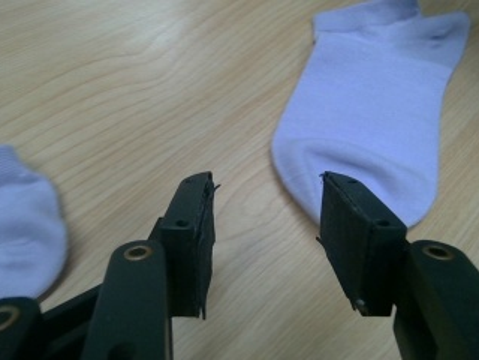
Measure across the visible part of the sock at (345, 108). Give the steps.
Physical size ≈ 8.1 cm
Edges: (290, 97), (437, 126)
Size in the image = √((437 - 290)² + (126 - 97)²) = 150 px
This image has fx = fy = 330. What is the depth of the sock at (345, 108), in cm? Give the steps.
Distance from the camera = focal length × physical size / size in the image = 330 × 8.1 / 150 = 17.8 cm
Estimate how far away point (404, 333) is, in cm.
6.8
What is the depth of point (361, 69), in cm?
19.4
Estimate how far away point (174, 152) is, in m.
0.16
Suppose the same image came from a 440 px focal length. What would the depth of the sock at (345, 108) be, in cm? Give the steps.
Distance from the camera = focal length × physical size / size in the image = 440 × 8.1 / 150 = 23.8 cm
